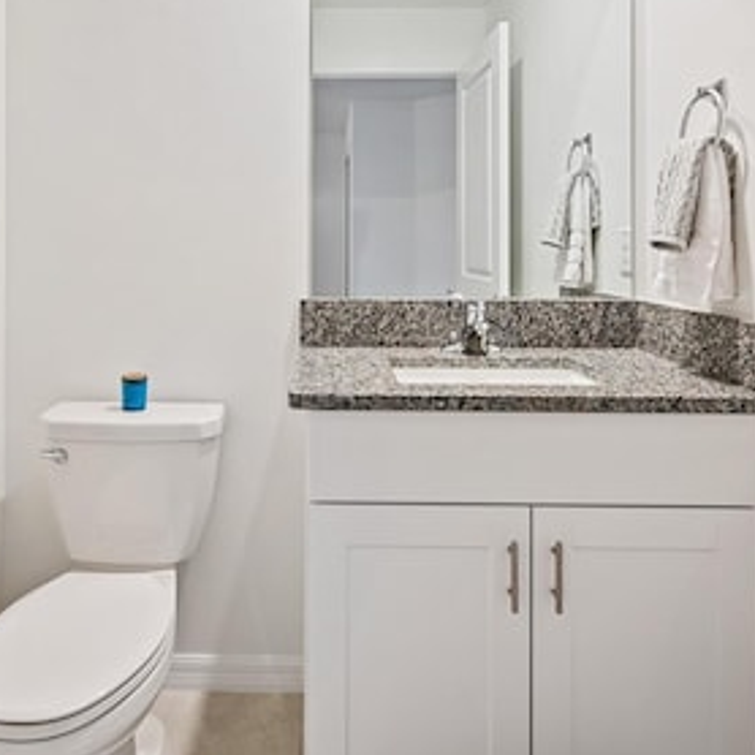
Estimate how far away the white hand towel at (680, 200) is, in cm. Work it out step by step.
Edges: (689, 137), (667, 250)
Real size: about 22.7 cm
Size in pixels = sqrt((689 - 667)^2 + (250 - 137)^2) = 115 px
Focal length: about 840 px
Distance from the camera = focal length * real size / size in pixels = 840 * 22.7 / 115 = 165.8 cm
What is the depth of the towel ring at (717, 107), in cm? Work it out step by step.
Edges: (715, 80), (715, 132)
Real size: about 10.5 cm
Size in pixels = 132 - 80 = 52 px
Distance from the camera = focal length * real size / size in pixels = 840 * 10.5 / 52 = 169.6 cm
